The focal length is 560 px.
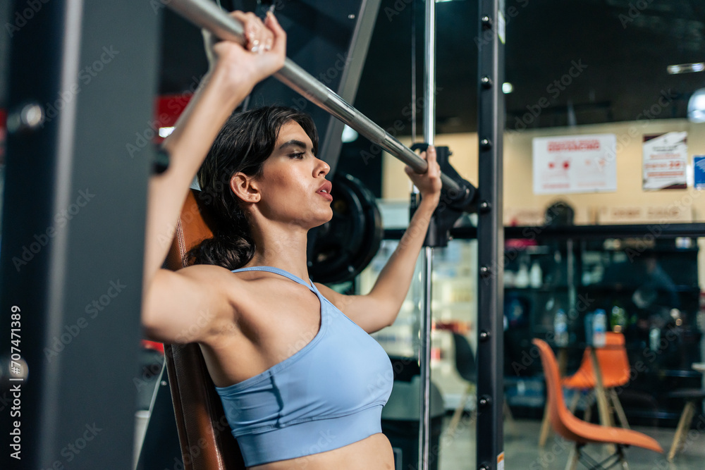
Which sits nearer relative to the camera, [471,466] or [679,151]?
[679,151]

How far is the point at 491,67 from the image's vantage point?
5.32 ft

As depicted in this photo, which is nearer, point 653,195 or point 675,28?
point 653,195

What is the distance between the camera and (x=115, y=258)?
0.42 m

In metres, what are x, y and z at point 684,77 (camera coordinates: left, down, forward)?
(-1.41, -0.67, 2.38)

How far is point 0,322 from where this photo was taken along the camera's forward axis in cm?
38

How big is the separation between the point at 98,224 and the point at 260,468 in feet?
2.49

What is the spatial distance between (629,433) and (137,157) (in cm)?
304

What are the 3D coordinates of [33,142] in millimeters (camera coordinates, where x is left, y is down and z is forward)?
(214, -62, 375)

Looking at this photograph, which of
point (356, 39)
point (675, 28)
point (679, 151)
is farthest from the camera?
point (675, 28)

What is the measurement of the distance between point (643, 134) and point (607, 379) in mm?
2365

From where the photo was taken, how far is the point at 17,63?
0.39m

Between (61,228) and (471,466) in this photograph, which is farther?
(471,466)

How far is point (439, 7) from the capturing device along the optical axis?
11.6ft

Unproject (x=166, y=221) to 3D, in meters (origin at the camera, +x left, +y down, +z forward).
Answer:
(0.18, -0.01, 0.54)

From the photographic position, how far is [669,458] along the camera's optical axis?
3.21 metres

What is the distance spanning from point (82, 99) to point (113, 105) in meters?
0.03

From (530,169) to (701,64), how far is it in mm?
1130

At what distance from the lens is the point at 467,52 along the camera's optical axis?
389cm

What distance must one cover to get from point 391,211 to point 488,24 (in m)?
4.20

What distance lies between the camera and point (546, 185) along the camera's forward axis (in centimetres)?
229

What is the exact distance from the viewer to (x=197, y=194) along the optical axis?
1275 mm

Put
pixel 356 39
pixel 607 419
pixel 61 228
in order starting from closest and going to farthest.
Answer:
1. pixel 61 228
2. pixel 356 39
3. pixel 607 419
